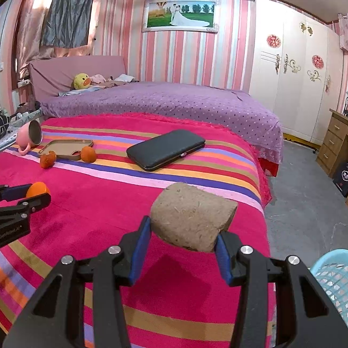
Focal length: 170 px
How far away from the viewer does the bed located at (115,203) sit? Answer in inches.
8.2

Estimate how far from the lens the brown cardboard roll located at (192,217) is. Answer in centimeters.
10.2

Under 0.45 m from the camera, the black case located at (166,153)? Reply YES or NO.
YES

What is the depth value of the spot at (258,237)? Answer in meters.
0.176

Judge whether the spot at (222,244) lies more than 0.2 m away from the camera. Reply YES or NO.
NO

